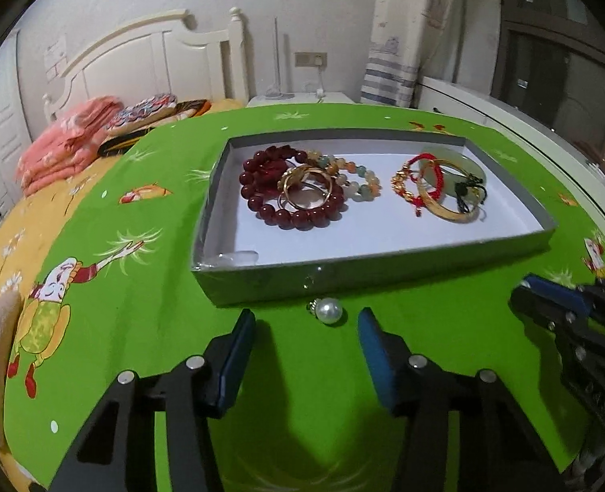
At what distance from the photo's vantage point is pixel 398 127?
1.096ft

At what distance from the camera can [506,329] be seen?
0.110m

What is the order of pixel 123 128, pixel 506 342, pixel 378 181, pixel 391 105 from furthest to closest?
pixel 391 105 → pixel 123 128 → pixel 378 181 → pixel 506 342

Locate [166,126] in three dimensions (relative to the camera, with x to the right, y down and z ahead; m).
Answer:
(-0.270, -0.238, 0.397)

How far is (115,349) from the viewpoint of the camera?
10.9cm

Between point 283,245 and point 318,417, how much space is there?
10.5 cm

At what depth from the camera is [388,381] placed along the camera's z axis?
0.221 feet

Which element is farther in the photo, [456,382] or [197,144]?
[197,144]

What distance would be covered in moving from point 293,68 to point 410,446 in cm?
144.5

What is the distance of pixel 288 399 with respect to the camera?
0.098 m

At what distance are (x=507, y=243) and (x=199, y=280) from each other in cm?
19.2

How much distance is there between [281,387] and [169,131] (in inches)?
17.76

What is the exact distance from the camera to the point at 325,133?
0.233m

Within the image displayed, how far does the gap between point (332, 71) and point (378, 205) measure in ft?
4.264

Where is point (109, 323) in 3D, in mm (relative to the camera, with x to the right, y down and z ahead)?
(-127, 49, 120)

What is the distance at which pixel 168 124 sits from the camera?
409mm

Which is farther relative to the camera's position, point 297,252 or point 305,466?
point 297,252

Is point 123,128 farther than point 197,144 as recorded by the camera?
Yes

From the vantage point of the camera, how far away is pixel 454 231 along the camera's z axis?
16.7 cm

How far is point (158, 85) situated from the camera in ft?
3.288

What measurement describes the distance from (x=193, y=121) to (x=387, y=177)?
0.376m

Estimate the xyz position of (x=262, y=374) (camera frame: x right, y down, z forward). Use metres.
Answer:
(-0.020, 0.061, 0.106)

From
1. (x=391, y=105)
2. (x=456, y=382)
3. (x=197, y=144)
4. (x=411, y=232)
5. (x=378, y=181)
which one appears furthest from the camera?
(x=391, y=105)
